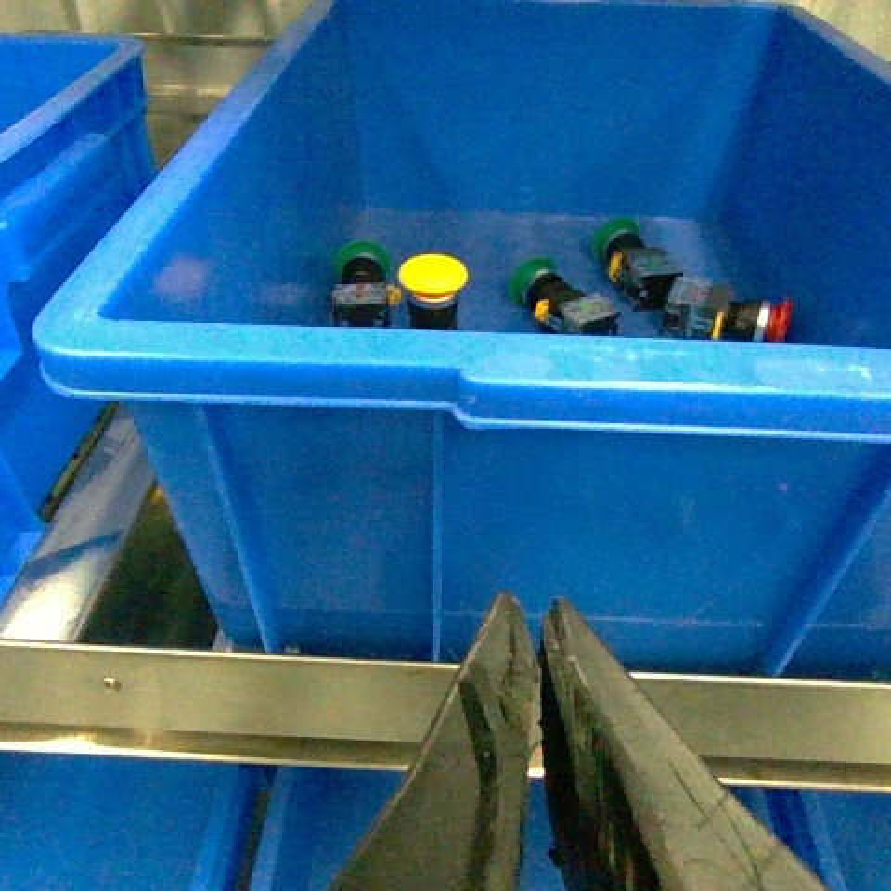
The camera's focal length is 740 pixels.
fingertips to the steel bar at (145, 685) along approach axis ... 0.129 meters
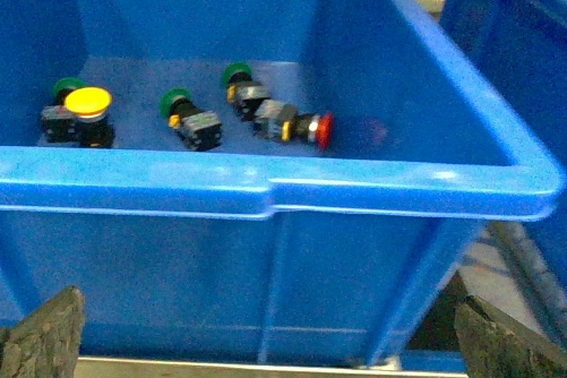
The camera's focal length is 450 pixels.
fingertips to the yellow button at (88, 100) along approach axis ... 0.334 meters
